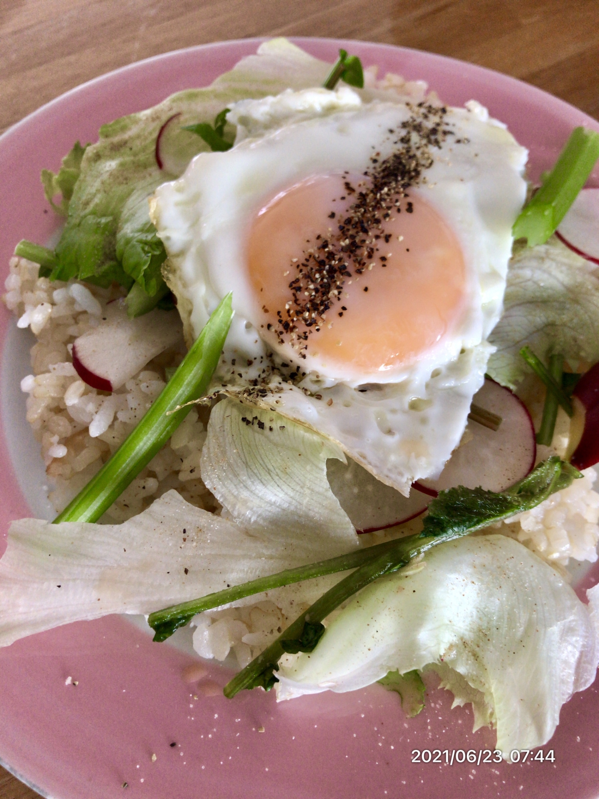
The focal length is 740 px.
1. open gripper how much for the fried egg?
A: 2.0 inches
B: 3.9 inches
B
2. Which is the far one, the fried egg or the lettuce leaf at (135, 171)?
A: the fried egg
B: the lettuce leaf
B
